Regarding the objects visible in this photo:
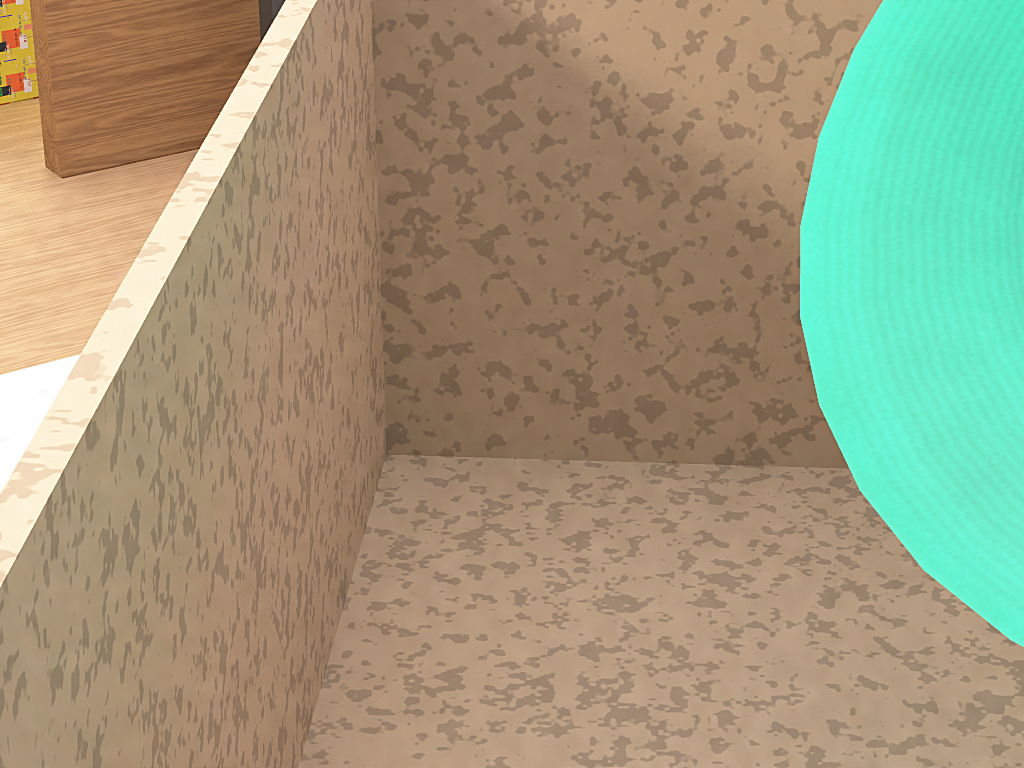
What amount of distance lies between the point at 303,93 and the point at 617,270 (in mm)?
113

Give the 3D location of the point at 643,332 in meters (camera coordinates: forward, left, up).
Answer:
(0.493, -0.027, 0.010)

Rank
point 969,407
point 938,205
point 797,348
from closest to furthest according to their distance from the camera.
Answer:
point 969,407 < point 938,205 < point 797,348

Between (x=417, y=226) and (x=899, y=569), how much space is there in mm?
117

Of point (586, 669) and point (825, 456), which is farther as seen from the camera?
point (825, 456)

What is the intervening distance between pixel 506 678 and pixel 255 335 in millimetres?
103

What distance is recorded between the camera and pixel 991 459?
309 millimetres

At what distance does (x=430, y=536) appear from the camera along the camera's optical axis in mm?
477

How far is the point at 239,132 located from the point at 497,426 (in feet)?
0.563

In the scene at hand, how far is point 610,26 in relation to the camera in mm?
466

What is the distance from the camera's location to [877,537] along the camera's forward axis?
0.475m

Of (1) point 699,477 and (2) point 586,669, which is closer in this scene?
(2) point 586,669

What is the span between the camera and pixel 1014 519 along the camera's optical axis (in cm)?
30.1

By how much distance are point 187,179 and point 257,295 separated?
34mm

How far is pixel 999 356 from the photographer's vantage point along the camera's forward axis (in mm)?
322

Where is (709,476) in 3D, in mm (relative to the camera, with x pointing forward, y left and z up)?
(499, -41, -19)

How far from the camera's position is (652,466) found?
504 mm

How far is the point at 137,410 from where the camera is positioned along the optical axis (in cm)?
28.1

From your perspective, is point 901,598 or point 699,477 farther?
point 699,477

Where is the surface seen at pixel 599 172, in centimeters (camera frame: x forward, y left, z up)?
(47.9, -1.7, 4.2)

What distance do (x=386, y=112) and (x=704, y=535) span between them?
0.342 ft

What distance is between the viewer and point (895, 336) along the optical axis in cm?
32.8

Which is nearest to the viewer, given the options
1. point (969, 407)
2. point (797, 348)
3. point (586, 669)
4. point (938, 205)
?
point (969, 407)
